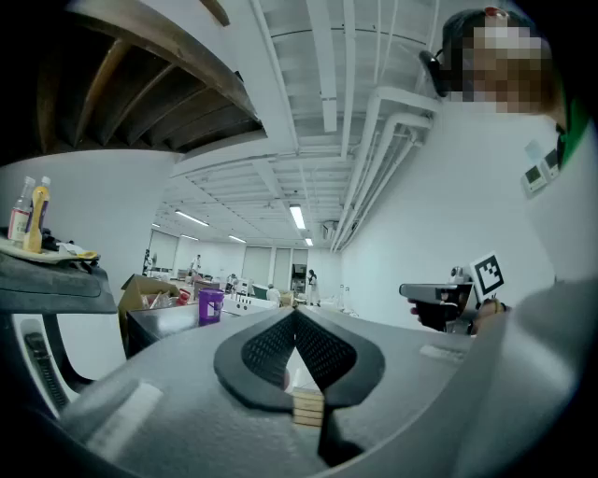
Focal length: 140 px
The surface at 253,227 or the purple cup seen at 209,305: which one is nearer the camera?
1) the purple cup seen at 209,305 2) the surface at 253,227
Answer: 1
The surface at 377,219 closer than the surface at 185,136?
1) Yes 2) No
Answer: 2
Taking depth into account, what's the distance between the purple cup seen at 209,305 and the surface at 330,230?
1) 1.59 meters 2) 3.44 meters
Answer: 2
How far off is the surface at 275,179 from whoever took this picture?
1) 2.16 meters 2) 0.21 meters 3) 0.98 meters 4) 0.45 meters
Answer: 1
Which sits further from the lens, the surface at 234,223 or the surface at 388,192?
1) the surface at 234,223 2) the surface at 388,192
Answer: 1
